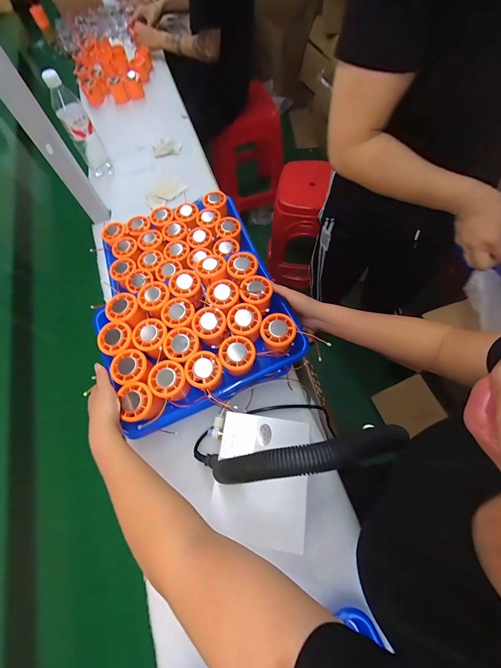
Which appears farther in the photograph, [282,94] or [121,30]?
[282,94]

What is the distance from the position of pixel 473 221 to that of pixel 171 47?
1.166 m

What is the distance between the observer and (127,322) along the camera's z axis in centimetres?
47.3

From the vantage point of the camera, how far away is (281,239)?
1.191 metres

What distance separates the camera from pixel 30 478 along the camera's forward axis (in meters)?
0.520

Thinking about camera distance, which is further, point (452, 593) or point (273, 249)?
point (273, 249)

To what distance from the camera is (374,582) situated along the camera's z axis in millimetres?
274

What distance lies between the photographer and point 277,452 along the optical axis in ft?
0.941

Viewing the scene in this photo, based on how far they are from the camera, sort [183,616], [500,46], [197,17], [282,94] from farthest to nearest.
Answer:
[282,94] > [197,17] > [500,46] > [183,616]

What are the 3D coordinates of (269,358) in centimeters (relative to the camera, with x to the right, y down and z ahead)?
(3.2, 4.2, 47.4)

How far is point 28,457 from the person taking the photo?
53.5 centimetres

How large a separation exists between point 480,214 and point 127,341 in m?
0.589

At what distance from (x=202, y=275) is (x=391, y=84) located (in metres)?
0.394

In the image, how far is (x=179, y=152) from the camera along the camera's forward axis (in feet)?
2.618

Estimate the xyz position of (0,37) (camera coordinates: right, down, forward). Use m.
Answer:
(-1.229, -1.458, 1.363)

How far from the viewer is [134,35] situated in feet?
3.242

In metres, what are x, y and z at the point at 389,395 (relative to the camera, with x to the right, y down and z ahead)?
(0.476, 0.210, 0.946)

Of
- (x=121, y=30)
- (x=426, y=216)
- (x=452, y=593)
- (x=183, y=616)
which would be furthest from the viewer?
(x=121, y=30)

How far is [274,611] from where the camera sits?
18.2 cm

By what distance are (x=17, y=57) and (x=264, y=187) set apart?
1.417 m

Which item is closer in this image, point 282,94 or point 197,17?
point 197,17

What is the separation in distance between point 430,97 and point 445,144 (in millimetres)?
184

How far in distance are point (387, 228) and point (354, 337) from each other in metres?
0.314
